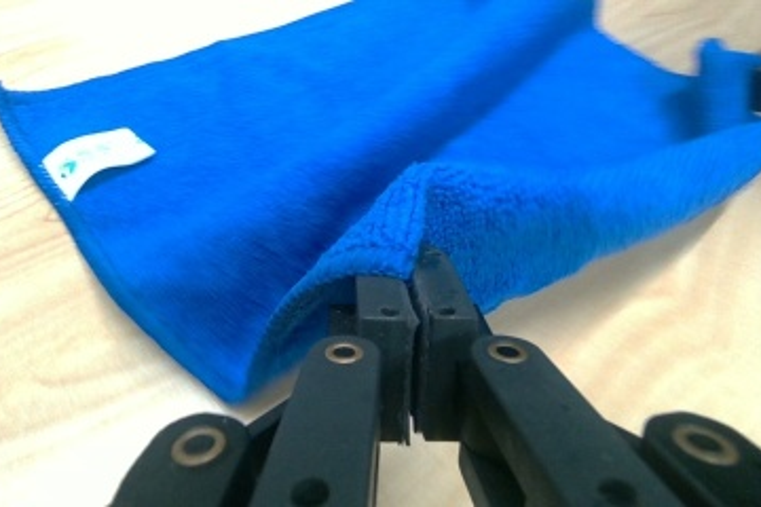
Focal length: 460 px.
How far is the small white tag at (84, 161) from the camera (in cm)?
16.6
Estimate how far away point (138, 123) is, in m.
0.182
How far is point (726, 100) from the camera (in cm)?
22.1
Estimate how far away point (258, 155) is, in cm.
18.2
